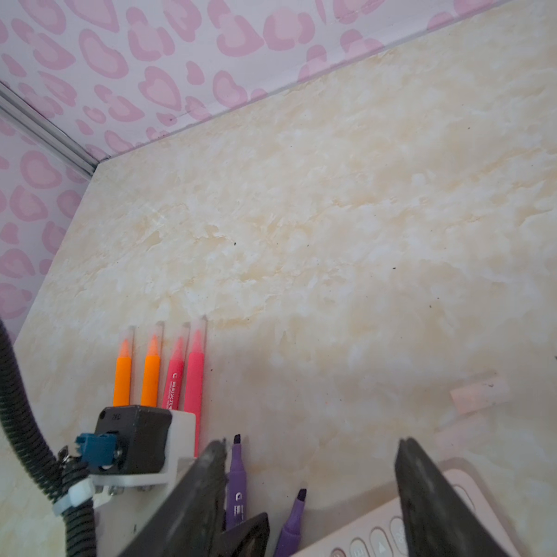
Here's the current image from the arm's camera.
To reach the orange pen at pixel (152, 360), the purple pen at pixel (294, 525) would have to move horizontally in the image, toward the left.
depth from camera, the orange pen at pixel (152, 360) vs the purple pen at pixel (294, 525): farther
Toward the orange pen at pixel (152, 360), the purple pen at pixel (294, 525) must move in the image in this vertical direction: up.
